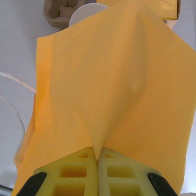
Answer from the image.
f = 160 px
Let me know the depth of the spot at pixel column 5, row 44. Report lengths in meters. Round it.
0.47
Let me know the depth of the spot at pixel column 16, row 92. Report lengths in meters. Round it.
0.44
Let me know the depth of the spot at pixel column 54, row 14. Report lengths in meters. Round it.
0.43
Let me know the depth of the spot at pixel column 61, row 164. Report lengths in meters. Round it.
0.07
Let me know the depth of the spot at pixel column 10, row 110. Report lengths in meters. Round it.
0.44
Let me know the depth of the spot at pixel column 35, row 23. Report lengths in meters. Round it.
0.48
